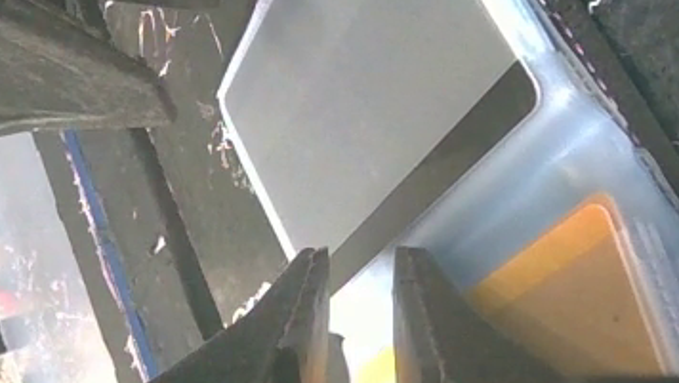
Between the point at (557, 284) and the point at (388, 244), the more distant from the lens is the point at (388, 244).
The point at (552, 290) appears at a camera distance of 4.7 inches.
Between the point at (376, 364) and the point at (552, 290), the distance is 2.3 inches.
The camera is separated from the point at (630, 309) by 4.1 inches.
